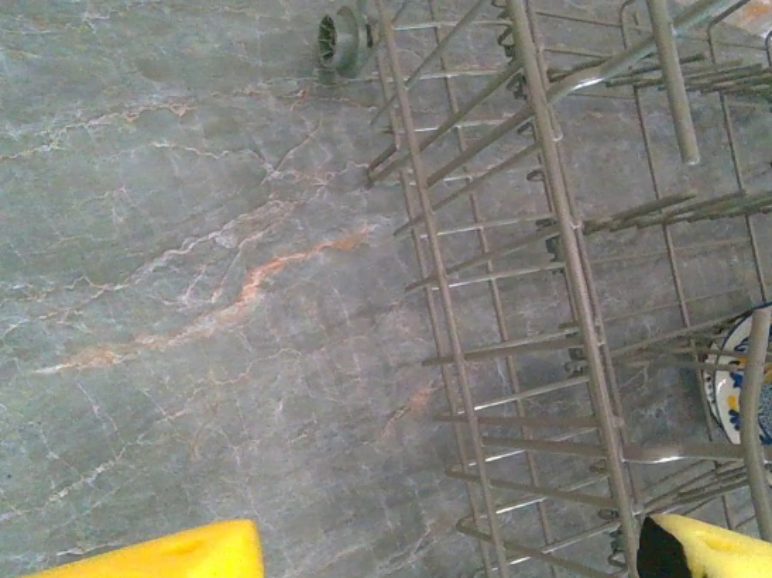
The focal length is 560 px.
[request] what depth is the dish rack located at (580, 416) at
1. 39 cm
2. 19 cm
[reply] 1. 39 cm
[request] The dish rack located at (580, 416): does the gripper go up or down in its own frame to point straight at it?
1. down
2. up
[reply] 1. down
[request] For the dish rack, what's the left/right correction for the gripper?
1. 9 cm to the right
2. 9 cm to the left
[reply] 1. 9 cm to the right
